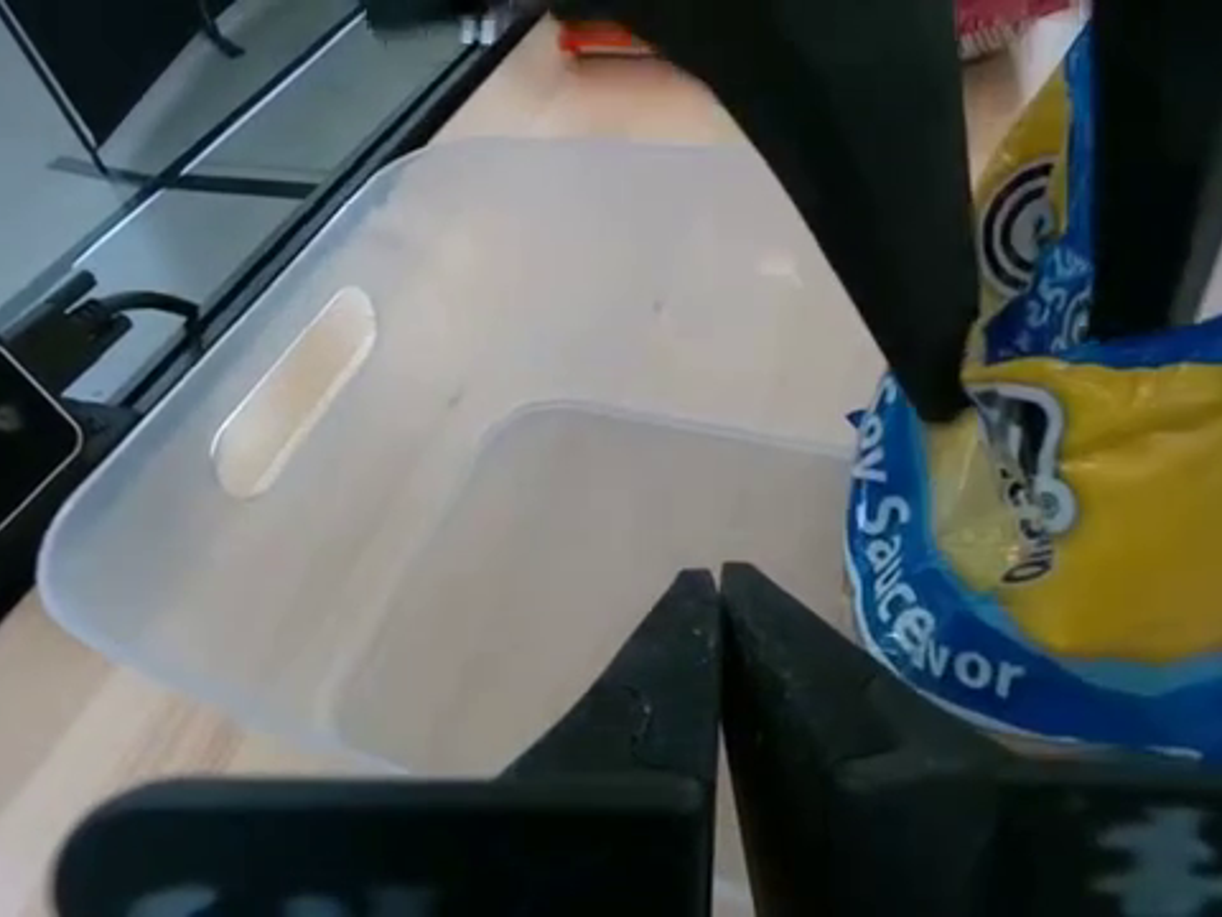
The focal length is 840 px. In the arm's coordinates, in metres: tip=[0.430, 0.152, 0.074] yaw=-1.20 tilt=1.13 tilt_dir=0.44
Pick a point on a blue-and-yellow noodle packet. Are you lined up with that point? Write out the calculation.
Blue-and-yellow noodle packet: pixel (1149, 548)
Spot straight below the gripper: (741, 820)
Gap right in the image: about 0.047 m
Gap up in the image: about -0.009 m, after correcting for the viewing angle (in raw pixels, the point is above the landing spot)
Image right, in the arm's axes = (cos(yaw), sin(yaw)) = (cos(-1.20), sin(-1.20)) = (0.362, -0.932)
Image up, in the arm's axes = (-sin(yaw), cos(yaw)) = (0.932, 0.362)
Move = gap right * image right + gap up * image up = 0.047 * (0.362, -0.932) + (-0.009) * (0.932, 0.362) = (0.009, -0.047) m
Target = tip + move = (0.430, 0.152) + (0.009, -0.047) = (0.439, 0.105) m
Length of the move = sqrt(0.009^2 + (-0.047)^2) = 0.048 m
Lined up (within 0.02 m)? 0.048 >= 0.02, so no
